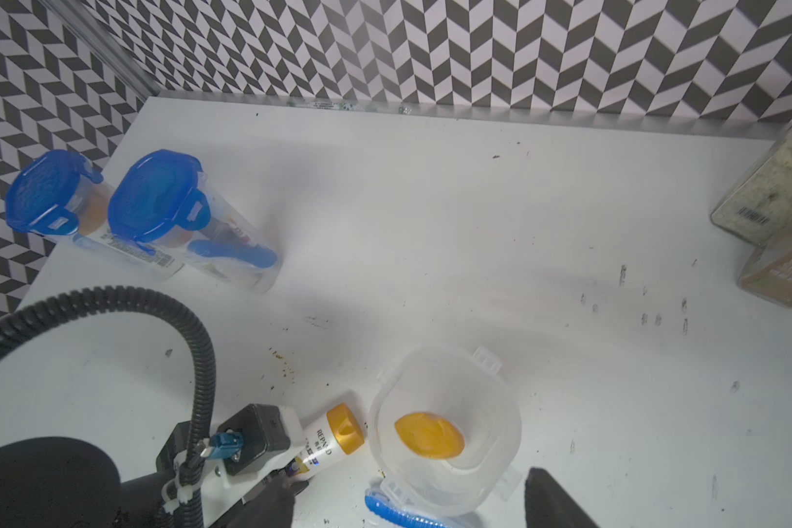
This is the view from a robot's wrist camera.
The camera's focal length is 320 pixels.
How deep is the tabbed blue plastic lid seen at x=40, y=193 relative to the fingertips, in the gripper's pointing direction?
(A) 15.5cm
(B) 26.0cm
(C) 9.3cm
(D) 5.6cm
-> (B)
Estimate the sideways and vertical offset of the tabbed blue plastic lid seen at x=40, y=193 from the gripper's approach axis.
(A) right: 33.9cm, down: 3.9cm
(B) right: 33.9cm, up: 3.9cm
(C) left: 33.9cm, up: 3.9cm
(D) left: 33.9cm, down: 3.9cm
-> (C)
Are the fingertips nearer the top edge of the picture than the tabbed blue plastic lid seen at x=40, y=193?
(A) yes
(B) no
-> (B)
